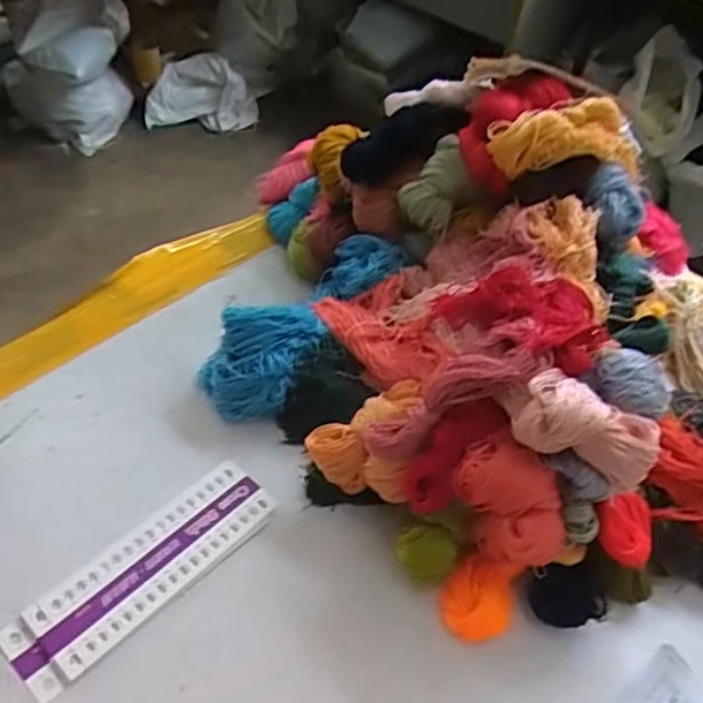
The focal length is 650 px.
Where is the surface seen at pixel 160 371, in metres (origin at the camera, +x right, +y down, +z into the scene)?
(-0.240, 0.026, 0.809)

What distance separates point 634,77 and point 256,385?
195.4 centimetres

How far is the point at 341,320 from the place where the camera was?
80.1 cm

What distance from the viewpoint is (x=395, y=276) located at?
2.687ft

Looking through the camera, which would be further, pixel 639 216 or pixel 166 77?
pixel 166 77

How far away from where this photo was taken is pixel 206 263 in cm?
97.0

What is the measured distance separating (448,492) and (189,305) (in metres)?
0.458

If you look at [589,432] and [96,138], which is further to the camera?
[96,138]

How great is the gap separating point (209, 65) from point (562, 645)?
7.039 feet

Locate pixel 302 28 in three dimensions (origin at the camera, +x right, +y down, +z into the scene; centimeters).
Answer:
(-18.5, -120.5, 248.3)

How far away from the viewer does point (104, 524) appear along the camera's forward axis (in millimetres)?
665

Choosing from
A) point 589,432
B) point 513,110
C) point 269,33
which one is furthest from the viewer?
point 269,33

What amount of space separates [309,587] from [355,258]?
0.426 metres

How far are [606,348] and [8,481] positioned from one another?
0.639 metres

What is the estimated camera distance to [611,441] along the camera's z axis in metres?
0.558

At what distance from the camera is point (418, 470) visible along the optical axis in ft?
1.973

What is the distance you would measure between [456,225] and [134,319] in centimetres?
44.9

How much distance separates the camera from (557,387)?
569mm

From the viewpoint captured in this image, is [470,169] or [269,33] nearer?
[470,169]

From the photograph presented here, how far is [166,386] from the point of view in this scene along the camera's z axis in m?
0.794

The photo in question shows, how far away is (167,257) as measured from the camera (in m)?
0.959

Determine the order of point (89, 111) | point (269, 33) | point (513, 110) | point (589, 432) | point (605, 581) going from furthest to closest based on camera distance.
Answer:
point (269, 33), point (89, 111), point (513, 110), point (605, 581), point (589, 432)

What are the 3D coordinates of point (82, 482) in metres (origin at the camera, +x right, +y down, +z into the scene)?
(-0.296, 0.144, 0.698)
